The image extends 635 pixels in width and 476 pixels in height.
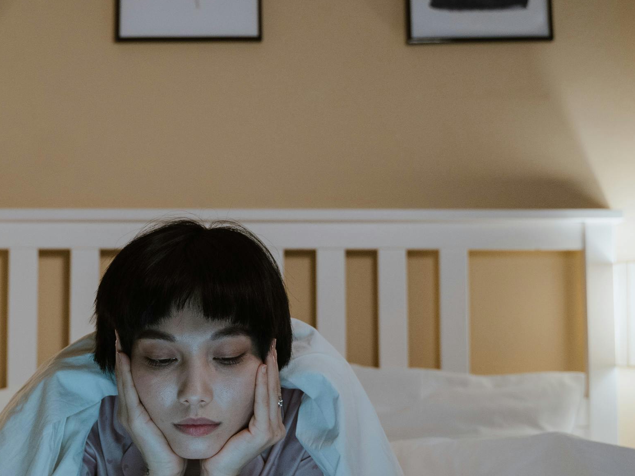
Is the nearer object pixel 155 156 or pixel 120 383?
pixel 120 383

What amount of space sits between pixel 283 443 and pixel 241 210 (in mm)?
983

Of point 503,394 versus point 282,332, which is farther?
point 503,394

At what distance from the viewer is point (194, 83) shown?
2147mm

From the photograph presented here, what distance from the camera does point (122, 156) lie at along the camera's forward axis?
2104 millimetres

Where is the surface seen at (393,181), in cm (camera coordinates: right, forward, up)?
(17, 217, 12)

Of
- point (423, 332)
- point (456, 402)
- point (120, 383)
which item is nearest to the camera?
point (120, 383)

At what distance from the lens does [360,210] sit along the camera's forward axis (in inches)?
81.9

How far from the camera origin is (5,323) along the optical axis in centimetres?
202

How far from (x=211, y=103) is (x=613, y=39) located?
0.92 metres

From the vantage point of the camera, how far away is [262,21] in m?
2.19

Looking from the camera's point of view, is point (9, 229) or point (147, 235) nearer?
point (147, 235)

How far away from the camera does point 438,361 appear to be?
2145 mm

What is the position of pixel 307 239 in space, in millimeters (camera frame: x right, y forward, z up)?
(-25, 2059, -5)

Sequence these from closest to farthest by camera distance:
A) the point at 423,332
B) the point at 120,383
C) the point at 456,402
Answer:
the point at 120,383 → the point at 456,402 → the point at 423,332

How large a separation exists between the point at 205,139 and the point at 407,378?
708mm

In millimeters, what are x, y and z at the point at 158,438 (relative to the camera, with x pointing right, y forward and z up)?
(-174, 1011, -221)

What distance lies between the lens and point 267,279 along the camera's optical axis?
1.07 m

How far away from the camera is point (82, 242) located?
1.99 metres

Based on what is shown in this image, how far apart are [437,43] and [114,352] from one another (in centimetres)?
138

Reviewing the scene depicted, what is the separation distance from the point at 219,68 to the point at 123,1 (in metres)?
0.27

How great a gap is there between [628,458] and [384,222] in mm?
912

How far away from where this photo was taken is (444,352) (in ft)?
6.84
